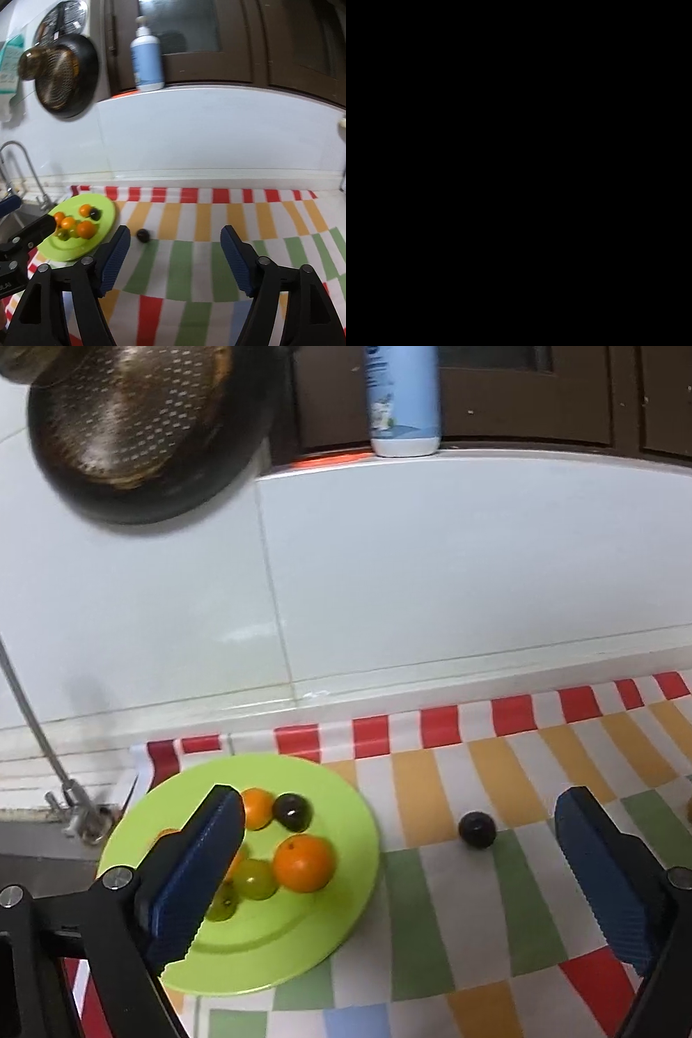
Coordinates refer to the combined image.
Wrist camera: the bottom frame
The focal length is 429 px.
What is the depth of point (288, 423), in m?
0.34
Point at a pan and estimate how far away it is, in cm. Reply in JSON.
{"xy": [141, 390], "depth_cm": 20.6}
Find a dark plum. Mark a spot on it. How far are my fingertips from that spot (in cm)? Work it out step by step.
Where the fingertips would meet: pixel (398, 785), depth ≈ 13.1 cm
Dark plum: pixel (291, 811), depth ≈ 29.5 cm
Ahead = object depth − fingertip depth = 29.5 − 13.1 = 16.4 cm
Right of the fingertips ≈ -7.8 cm
Down from the fingertips ≈ 6.5 cm
Straight-line distance = √(ahead² + right² + down²) = √(16.4² + (-7.8)² + 6.5²) = 19.3 cm
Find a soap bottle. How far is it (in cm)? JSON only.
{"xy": [403, 362], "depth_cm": 27.4}
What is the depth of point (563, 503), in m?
0.35
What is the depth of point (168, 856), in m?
0.08
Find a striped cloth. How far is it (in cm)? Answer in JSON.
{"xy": [475, 981], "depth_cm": 19.8}
